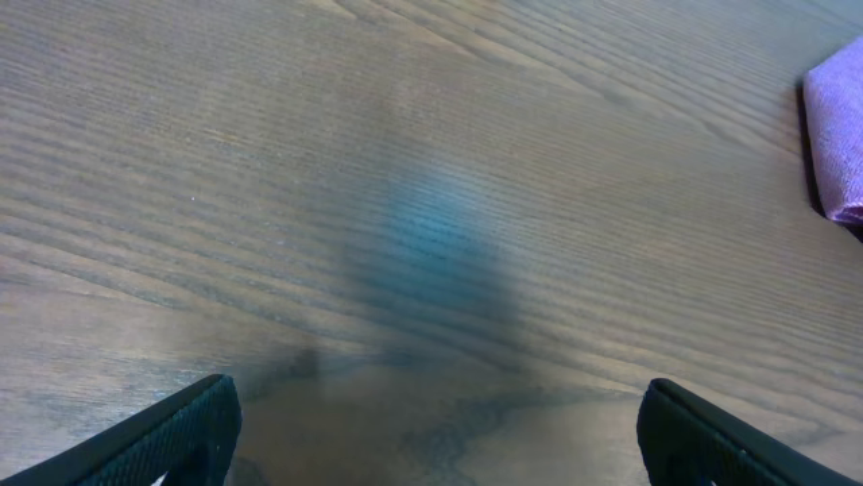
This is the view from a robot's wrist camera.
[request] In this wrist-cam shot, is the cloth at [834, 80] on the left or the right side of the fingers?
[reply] The cloth at [834, 80] is positioned to the gripper's right.
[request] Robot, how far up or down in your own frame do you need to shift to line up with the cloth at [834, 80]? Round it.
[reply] The up/down move of the end effector in its own frame that lines it up with the cloth at [834, 80] is 4 centimetres up.
